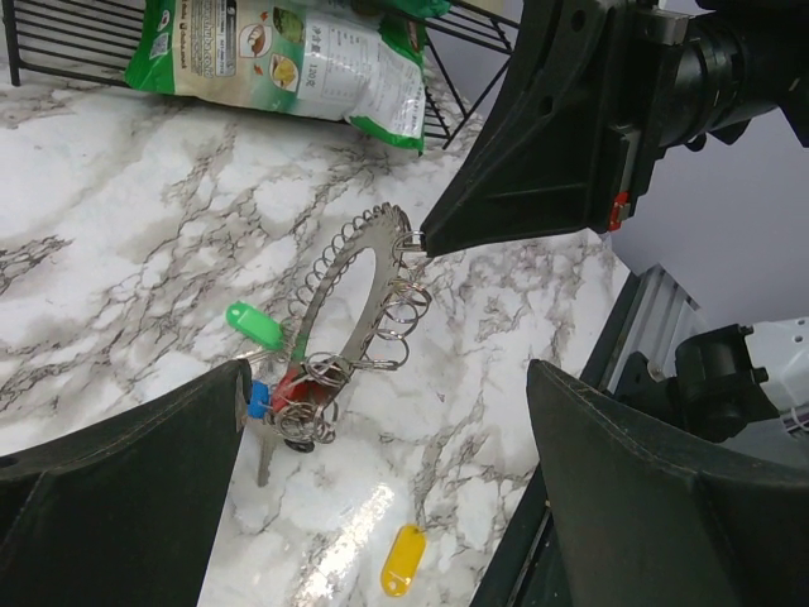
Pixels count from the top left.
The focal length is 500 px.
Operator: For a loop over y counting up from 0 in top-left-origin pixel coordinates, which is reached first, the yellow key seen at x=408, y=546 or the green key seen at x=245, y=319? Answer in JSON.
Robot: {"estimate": "the green key"}
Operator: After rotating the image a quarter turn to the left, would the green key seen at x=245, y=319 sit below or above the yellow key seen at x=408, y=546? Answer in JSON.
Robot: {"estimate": "below"}
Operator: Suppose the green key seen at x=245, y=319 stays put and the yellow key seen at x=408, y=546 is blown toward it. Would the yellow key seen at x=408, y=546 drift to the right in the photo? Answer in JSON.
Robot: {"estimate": "no"}
